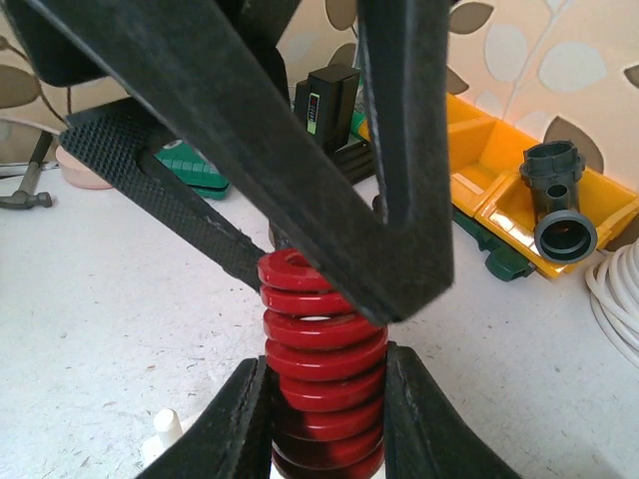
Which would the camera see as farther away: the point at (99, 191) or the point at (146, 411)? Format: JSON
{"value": "point at (99, 191)"}
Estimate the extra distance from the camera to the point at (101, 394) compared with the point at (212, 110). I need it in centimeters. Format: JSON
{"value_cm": 26}
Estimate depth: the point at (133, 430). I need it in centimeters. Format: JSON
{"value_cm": 29}
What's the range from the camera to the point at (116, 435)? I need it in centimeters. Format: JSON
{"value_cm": 28}
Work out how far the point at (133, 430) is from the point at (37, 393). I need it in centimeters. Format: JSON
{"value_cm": 8}
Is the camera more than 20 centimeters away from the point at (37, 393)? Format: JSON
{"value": true}
